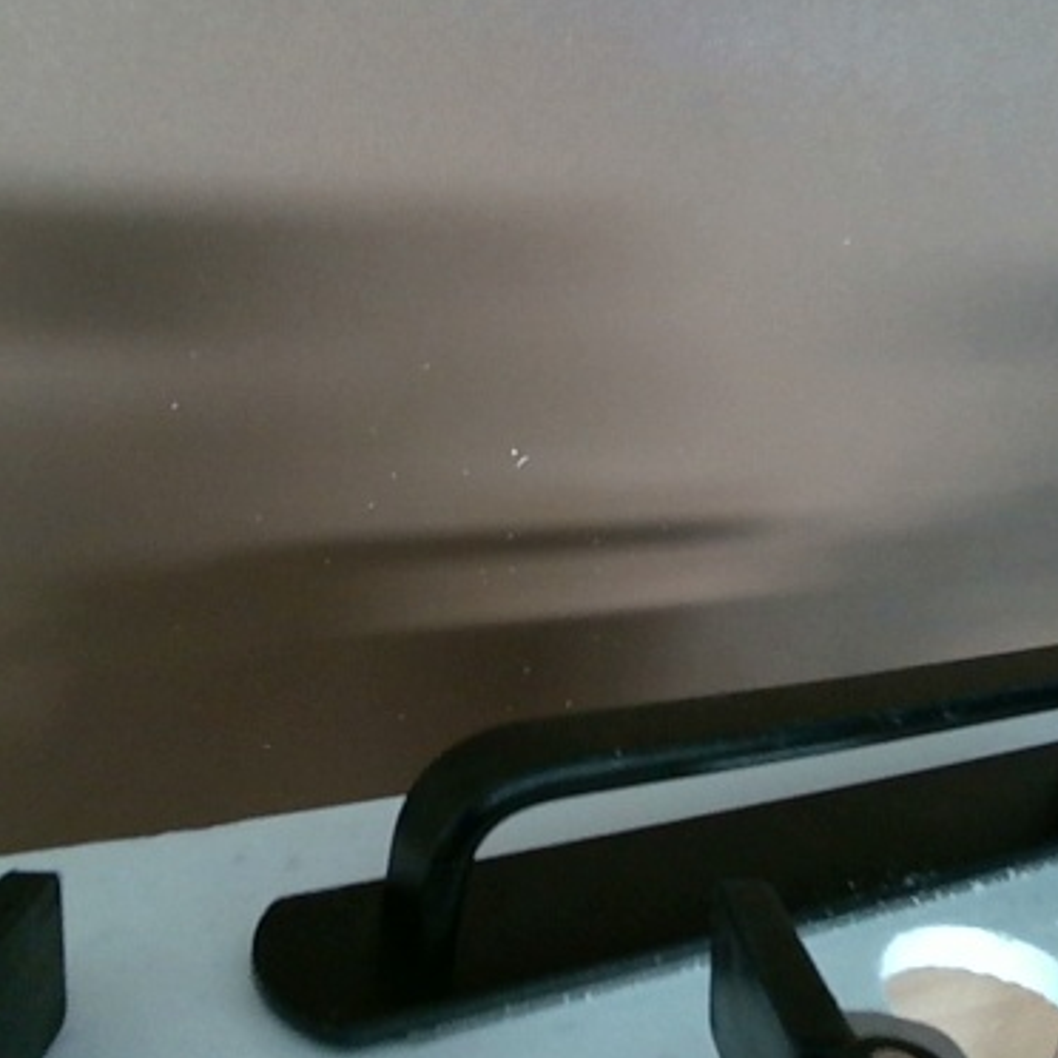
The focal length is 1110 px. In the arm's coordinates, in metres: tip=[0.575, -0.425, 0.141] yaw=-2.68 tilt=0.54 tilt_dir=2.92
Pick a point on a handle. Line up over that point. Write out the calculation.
Handle: pixel (513, 769)
Going straight down, the gripper lands at: (181, 518)
Error right in the image ≈ 0.025 m
Error up in the image ≈ 0.011 m (measured parallel to the ground, though from here the point appears below the landing spot)
Image right, in the arm's axes = (cos(yaw), sin(yaw)) = (cos(-2.68), sin(-2.68)) = (-0.895, -0.445)
Image up, in the arm's axes = (-sin(yaw), cos(yaw)) = (0.445, -0.895)
Move = error right × image right + error up × image up = 0.025 × (-0.895, -0.445) + 0.011 × (0.445, -0.895) = (-0.017, -0.021) m
New position = tip + move = (0.575, -0.425) + (-0.017, -0.021) = (0.558, -0.446) m
Distance to move = √((-0.017)² + (-0.021)²) = 0.027 m
Lined up already (within 0.02 m)? 0.027 ≥ 0.02, so no
